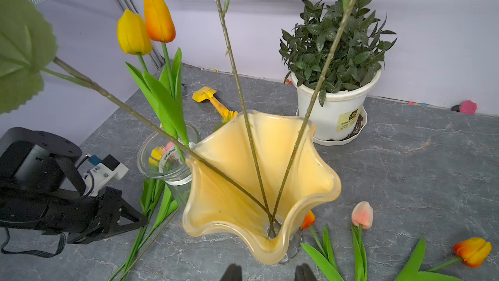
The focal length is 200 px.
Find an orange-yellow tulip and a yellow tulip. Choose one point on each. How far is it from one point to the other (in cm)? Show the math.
Orange-yellow tulip: pixel (472, 252), depth ≈ 29.2 cm
Yellow tulip: pixel (134, 31), depth ≈ 23.3 cm
Difference in the image plane ≈ 53.3 cm
Depth difference = 29.2 - 23.3 = 5.9 cm
Straight-line distance = √(difference in the image plane² + depth difference²) = √(53.3² + 5.9²) = 53.6 cm
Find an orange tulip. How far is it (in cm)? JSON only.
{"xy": [159, 18], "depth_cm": 22.5}
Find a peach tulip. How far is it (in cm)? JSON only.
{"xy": [362, 214], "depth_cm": 34.2}
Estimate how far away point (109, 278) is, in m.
0.372
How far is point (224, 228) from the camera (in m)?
0.157
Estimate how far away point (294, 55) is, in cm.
36.5
